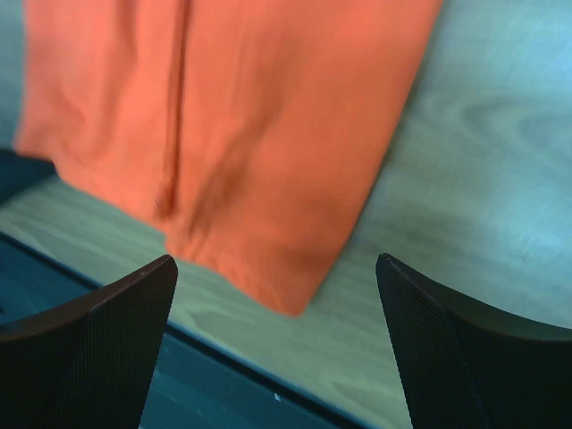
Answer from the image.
[INFO] lateral gap to the fabric located at 235,122 (cm): left: 2.0
[INFO] gripper advance to level with the fabric located at 235,122 (cm): 7.0
